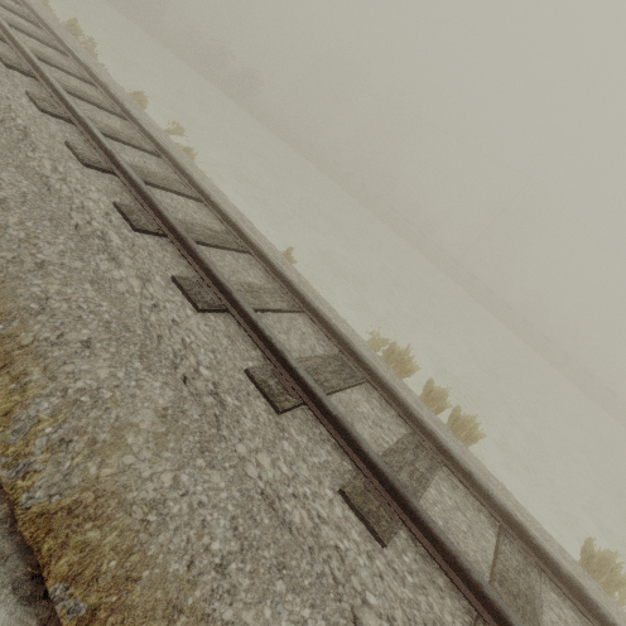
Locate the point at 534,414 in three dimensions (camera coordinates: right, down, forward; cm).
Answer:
(887, 405, 1551)

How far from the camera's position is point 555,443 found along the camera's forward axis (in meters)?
14.2

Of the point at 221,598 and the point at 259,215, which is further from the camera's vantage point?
the point at 259,215

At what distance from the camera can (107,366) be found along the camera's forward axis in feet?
10.9

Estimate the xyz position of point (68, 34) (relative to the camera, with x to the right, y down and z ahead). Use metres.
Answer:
(-6.99, -8.04, 12.15)

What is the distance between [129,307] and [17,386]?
1185mm

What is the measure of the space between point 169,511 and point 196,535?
23cm

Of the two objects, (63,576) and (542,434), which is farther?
(542,434)

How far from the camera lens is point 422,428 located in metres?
5.07

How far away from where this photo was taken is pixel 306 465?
3.49m

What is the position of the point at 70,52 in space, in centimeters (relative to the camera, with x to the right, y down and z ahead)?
(-533, -578, 932)

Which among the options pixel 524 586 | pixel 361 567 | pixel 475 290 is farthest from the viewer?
pixel 475 290

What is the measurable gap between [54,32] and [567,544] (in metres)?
16.1

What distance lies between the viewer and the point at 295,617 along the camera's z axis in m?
2.57

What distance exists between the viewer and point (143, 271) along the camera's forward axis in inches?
173

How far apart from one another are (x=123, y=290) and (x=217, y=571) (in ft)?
8.91

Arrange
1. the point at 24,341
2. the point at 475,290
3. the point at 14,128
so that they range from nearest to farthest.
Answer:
the point at 24,341
the point at 14,128
the point at 475,290

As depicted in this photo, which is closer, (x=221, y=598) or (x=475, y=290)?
(x=221, y=598)

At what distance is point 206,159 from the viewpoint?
15.5m

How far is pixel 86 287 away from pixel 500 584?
473 cm

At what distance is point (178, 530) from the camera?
2.64m
